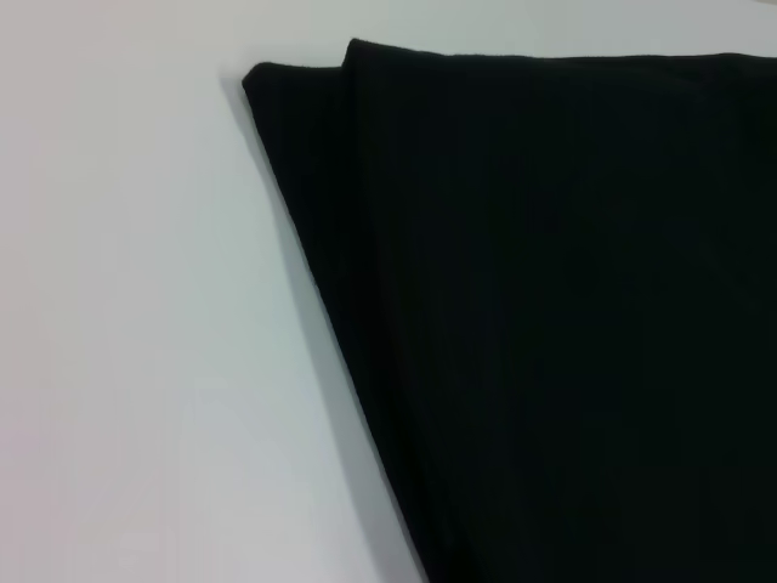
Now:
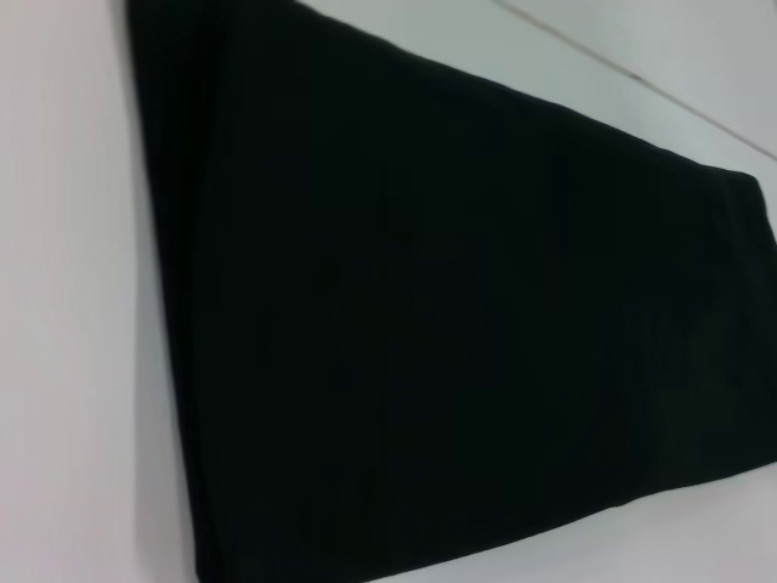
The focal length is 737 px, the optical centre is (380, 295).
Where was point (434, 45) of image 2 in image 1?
[575, 48]
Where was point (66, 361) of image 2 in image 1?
[285, 496]
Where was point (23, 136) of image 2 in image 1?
[194, 276]
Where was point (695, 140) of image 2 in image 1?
out of view
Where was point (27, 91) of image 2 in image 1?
[187, 231]
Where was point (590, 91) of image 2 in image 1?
[766, 38]
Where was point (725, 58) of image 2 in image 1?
out of view
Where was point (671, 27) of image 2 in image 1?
out of view
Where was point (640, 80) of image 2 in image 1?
out of view
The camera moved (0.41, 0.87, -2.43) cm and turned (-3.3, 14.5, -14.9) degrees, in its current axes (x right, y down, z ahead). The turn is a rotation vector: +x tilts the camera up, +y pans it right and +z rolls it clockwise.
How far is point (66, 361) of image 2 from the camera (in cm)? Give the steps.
Same point in image 1: (285, 496)
Lens distortion: small
Without the rotation = (285, 496) rotated by (3.3, -14.5, 14.9) degrees = (42, 407)
Parallax in y = 407 − 361 = 46 px
Pixels from centre = 407 − 295 = 112 px
Depth = (focal length × move down − pixels from centre × move ahead) / parallax = (737 × 0.87 − 112 × (-2.43)) / 46 = (641.19 − (-272.16)) / 46 = 913.35 / 46 = 19.9 cm
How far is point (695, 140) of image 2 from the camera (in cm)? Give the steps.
Same point in image 1: out of view, so can't triangulate
Depth ≈ 57.7 cm
